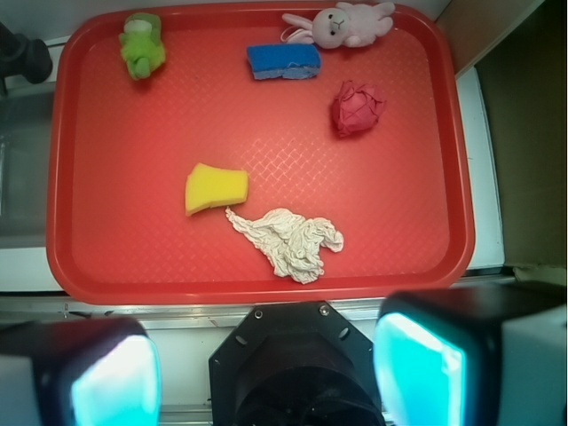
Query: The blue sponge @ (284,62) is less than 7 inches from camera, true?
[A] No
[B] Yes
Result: [A] No
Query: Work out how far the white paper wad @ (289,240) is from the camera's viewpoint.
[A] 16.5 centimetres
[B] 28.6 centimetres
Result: [B] 28.6 centimetres
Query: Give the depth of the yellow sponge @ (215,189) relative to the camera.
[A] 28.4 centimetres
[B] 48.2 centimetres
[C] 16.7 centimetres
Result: [A] 28.4 centimetres
